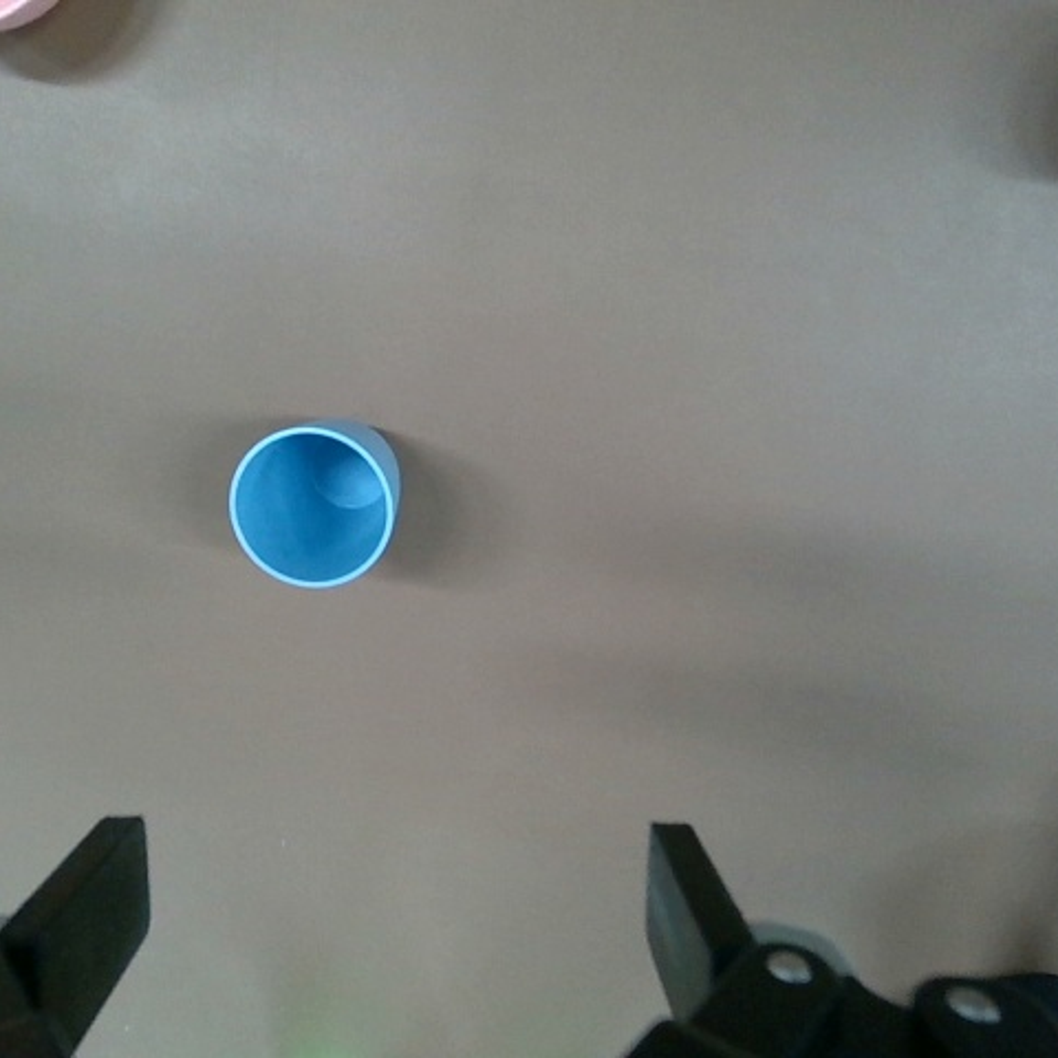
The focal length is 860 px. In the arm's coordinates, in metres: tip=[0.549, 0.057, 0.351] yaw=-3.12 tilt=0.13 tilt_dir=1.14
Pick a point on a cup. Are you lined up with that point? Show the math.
Cup: pixel (316, 490)
Spot straight below the gripper: (471, 494)
Gap right in the image ≈ -0.092 m
Gap up in the image ≈ 0.003 m
Image right, in the arm's axes = (cos(yaw), sin(yaw)) = (cos(-3.12), sin(-3.12)) = (-1.000, -0.022)
Image up, in the arm's axes = (-sin(yaw), cos(yaw)) = (0.022, -1.000)
Move = gap right * image right + gap up * image up = -0.092 * (-1.000, -0.022) + 0.003 * (0.022, -1.000) = (0.092, -0.001) m
Goal = tip + move = (0.549, 0.057) + (0.092, -0.001) = (0.641, 0.056) m
Length of the move = sqrt(0.092^2 + (-0.001)^2) = 0.092 m
Lined up (within 0.02 m)? 0.092 >= 0.02, so no
